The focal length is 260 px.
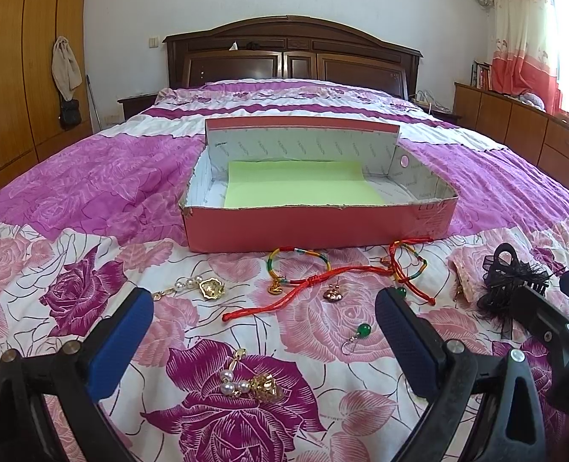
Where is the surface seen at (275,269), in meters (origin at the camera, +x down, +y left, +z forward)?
(0.031, 0.007, 0.210)

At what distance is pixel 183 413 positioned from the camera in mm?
106

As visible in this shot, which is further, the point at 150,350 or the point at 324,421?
the point at 150,350

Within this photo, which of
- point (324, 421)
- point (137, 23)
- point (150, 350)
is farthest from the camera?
point (137, 23)

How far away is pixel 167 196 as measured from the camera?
29.8 centimetres

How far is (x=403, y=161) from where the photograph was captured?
340 millimetres

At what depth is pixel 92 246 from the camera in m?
0.20

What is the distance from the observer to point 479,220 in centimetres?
27.5

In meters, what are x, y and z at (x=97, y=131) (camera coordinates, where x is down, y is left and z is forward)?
(-0.903, 1.702, 1.816)

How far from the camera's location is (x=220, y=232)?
0.688 feet

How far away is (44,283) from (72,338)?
2.96 inches

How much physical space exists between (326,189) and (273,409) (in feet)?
0.88

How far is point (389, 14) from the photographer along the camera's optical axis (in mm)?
1436

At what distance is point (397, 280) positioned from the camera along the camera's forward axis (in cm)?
20.3

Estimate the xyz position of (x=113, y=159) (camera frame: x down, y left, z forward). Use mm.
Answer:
(-130, 314, 394)

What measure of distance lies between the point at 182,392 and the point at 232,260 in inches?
4.70

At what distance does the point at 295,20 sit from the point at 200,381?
2.12m

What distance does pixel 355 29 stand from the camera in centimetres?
151.0

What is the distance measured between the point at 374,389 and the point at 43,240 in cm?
32.6

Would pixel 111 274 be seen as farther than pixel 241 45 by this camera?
No

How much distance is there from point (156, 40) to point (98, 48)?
59.5cm

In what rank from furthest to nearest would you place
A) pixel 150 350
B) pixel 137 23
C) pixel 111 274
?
pixel 137 23, pixel 111 274, pixel 150 350
